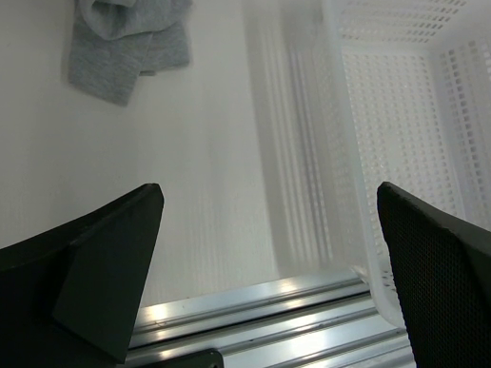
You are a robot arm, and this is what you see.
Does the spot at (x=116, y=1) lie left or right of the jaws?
left

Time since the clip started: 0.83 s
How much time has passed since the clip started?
0.83 s

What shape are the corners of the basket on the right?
The basket's corners are rounded.

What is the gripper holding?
Nothing, it is empty.

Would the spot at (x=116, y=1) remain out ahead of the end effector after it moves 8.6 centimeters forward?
yes

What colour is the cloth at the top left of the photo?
The cloth is grey.

